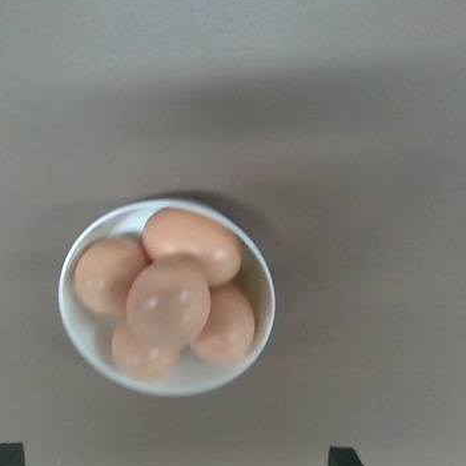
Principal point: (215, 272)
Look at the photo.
Where is the smooth brown egg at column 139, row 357 located with respect to the camera? Answer as x, y, z in centimetres, with axes x right, y down, z forward.

(-4.3, 4.8, 29.2)

